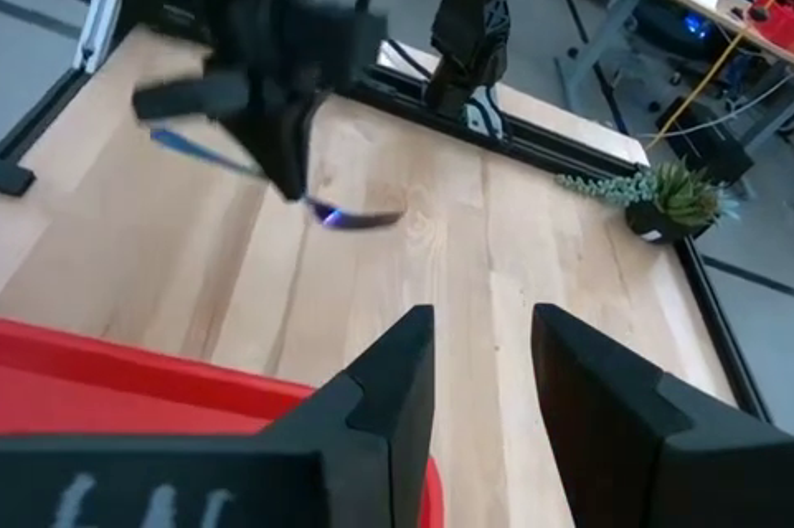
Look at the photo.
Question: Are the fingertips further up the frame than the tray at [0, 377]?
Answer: yes

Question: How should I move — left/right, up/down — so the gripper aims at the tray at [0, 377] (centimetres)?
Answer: left 26.6cm, down 13.5cm

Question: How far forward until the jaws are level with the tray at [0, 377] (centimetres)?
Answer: 16.8cm

